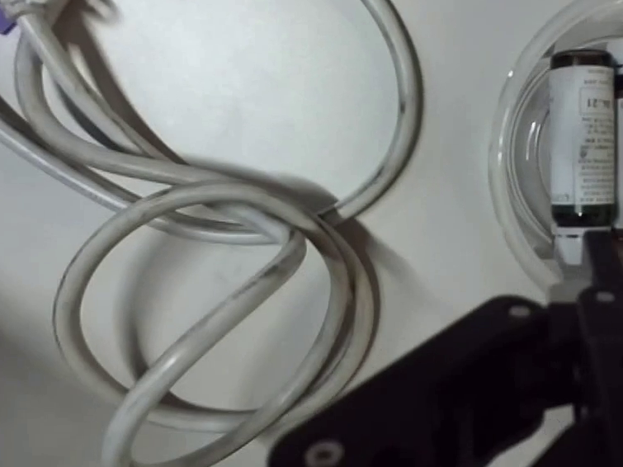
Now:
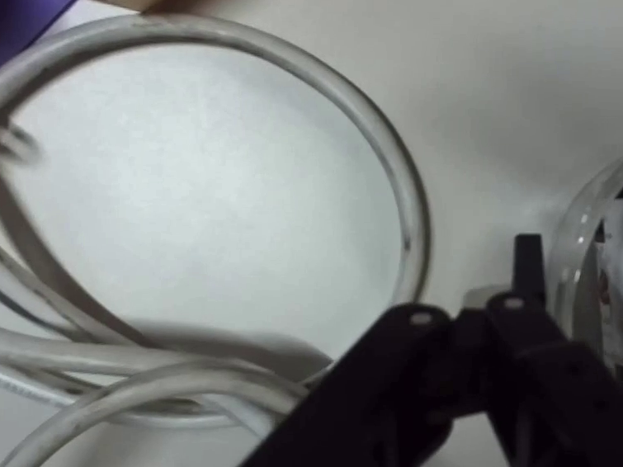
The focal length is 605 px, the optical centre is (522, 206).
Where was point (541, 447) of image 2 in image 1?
on the gripper
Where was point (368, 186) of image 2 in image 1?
[374, 59]
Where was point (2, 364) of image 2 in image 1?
[86, 175]
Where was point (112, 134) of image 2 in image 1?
[173, 3]
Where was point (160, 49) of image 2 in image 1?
out of view
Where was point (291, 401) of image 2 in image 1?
[303, 216]
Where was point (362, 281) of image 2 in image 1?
[366, 138]
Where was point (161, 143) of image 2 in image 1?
[211, 12]
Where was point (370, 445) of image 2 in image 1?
on the gripper
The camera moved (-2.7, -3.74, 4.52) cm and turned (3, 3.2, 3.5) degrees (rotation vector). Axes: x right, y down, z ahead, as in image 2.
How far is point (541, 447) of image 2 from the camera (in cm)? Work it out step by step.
In image 1: it moves with the camera, so can't triangulate
Depth ≈ 10.2 cm
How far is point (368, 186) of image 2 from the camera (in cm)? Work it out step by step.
In image 1: (374, 59)
Lens distortion: small
Corrected for the turn = (374, 59) rotated by (-3, -3.2, -3.5) degrees = (332, 100)
Disparity in y = 100 − 186 = -86 px
Pixels from centre = 100 − 206 = -106 px
Depth = (focal length × move down − pixels from centre × move ahead) ÷ disparity = (605 × (-3.74) − (-106) × 4.52) ÷ (-86) = (-2262.7 − (-479.12)) ÷ (-86) = -1783.58 ÷ (-86) = 20.7 cm
